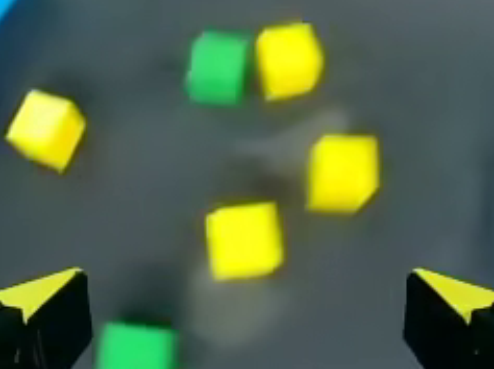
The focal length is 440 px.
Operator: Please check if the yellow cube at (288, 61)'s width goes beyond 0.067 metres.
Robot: no
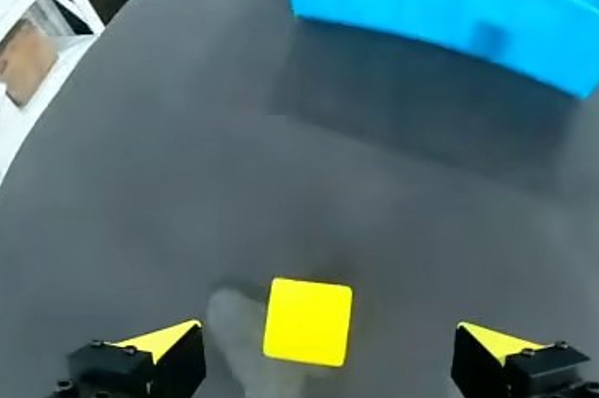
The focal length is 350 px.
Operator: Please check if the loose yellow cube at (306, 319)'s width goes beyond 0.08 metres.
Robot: no
